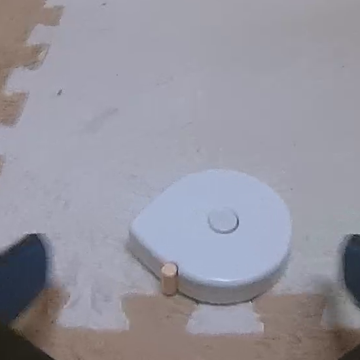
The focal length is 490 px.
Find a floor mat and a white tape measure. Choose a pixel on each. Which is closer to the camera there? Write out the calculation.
Floor mat: at (235, 68), depth: about 26.9 cm
White tape measure: at (213, 245), depth: about 16.8 cm
Compare the depths: 16.8 < 26.9
Closer: white tape measure
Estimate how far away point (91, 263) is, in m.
0.18
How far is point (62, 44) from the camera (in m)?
0.28
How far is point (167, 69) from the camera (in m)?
0.27
